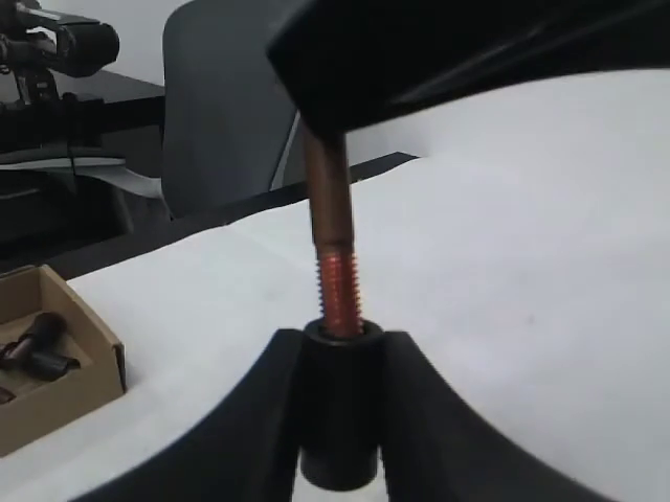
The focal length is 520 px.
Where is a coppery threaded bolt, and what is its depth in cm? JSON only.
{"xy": [327, 166], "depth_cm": 10.3}
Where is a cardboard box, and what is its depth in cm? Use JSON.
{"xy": [43, 407], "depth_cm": 30.9}
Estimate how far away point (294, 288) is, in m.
0.470
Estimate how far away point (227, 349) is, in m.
0.392
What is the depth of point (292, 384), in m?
0.093
